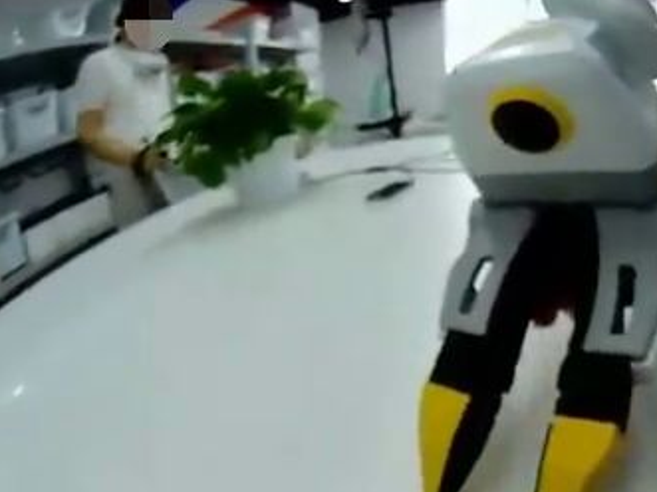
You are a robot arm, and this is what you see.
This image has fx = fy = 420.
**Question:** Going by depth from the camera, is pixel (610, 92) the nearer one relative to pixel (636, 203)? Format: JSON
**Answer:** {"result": true}

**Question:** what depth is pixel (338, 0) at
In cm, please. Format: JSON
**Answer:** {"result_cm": 444.2}

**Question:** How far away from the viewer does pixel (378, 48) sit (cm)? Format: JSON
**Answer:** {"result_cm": 422.5}

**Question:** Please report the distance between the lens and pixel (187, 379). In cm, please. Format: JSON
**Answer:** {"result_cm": 27.2}

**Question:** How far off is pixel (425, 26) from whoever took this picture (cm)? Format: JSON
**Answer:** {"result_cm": 427.3}

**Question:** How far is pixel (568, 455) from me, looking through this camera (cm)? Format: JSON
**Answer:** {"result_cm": 9.9}

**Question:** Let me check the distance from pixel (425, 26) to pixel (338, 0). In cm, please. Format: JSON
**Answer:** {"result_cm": 107.5}

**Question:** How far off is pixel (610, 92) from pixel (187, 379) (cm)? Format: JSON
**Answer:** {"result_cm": 28.3}

